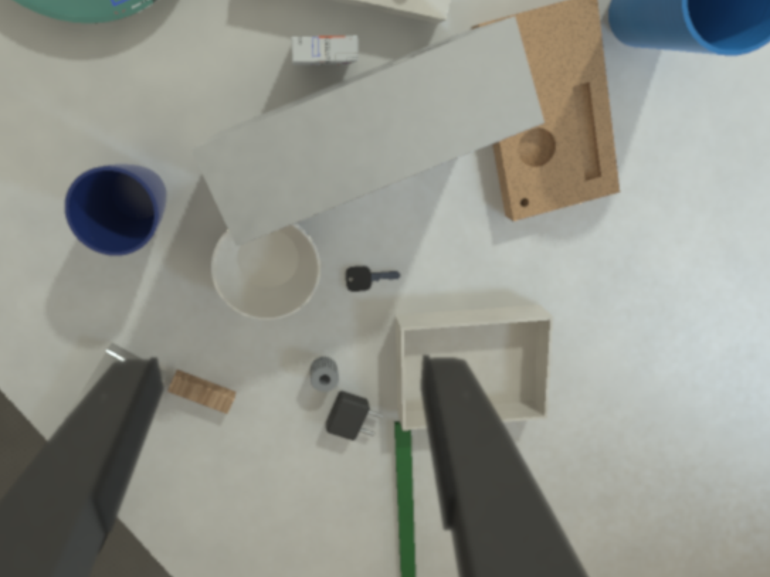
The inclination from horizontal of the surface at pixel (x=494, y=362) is 0°.
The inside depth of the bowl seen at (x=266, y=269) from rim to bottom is 0.030 metres.
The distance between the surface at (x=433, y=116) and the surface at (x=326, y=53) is 0.097 metres.
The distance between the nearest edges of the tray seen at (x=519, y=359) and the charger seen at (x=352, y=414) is 0.014 metres.
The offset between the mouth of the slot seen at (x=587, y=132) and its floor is 0.006 metres.
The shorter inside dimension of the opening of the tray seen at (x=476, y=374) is 0.090 metres.
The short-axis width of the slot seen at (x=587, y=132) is 0.013 metres.
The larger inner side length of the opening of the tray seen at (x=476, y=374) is 0.122 metres.
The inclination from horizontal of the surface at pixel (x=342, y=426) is 0°.
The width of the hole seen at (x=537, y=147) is 0.030 metres.
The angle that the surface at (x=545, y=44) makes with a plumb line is 90°.
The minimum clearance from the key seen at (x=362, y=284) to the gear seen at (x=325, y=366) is 0.063 metres.
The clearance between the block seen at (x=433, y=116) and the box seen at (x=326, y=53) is 0.009 metres.
